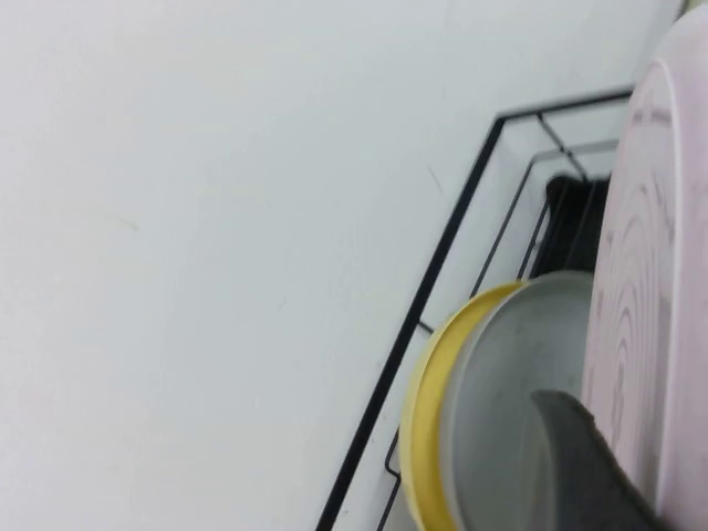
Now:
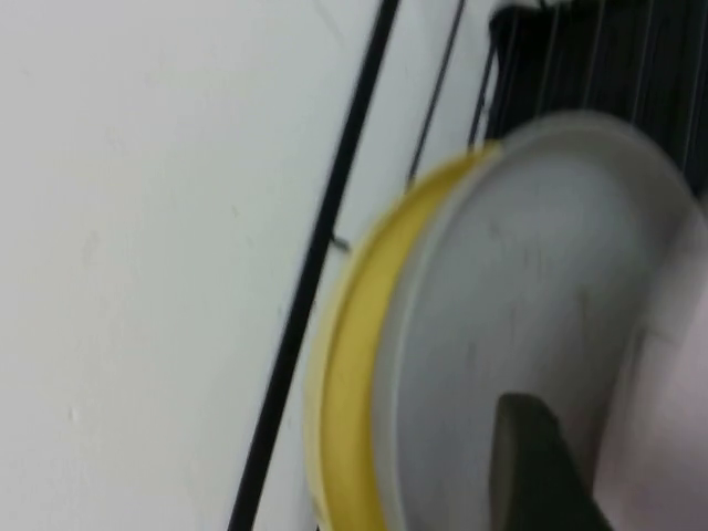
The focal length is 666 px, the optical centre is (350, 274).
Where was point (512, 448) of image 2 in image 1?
on the gripper
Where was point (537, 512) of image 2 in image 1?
on the gripper
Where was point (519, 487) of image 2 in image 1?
on the gripper
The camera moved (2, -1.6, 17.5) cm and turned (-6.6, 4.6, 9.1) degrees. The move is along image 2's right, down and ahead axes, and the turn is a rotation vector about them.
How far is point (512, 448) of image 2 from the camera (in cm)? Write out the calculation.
Match in image 1: it moves with the camera, so can't triangulate
Estimated depth ≈ 9.2 cm
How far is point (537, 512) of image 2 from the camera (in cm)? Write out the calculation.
Match in image 1: it moves with the camera, so can't triangulate
Estimated depth ≈ 7.6 cm
